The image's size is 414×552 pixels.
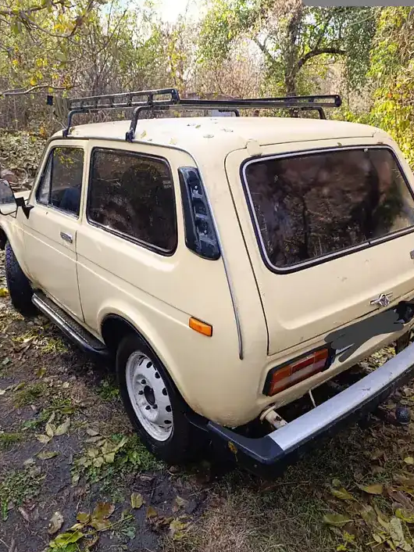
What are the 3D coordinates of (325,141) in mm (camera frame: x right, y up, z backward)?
(659, 746, -2355)

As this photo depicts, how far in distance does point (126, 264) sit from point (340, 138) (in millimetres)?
1430

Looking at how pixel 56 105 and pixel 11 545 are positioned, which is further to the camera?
pixel 56 105

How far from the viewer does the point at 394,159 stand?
8.80 ft

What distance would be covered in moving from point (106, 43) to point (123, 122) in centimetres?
758

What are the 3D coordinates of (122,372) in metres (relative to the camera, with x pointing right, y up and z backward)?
(-0.55, -0.62, -2.79)

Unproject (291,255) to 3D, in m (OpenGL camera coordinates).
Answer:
(0.40, 0.10, -2.03)

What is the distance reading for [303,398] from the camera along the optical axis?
2841 mm

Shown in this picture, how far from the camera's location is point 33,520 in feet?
7.81

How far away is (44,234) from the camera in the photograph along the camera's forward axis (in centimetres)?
345

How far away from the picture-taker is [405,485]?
8.17 ft

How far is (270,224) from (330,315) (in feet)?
1.68

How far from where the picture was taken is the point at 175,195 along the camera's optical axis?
2.13 meters

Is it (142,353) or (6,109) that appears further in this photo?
(6,109)

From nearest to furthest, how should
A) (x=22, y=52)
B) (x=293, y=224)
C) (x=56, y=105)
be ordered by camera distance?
(x=293, y=224), (x=22, y=52), (x=56, y=105)

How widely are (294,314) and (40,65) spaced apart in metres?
5.22

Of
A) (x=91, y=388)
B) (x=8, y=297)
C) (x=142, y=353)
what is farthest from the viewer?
(x=8, y=297)

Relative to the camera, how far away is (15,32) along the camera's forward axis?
11.7 ft

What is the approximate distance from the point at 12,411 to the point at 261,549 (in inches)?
80.1

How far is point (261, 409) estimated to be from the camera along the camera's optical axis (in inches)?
78.1

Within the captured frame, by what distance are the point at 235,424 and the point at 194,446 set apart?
1.78ft

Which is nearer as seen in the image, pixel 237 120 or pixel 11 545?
pixel 11 545

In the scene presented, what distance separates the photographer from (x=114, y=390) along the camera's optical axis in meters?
3.38
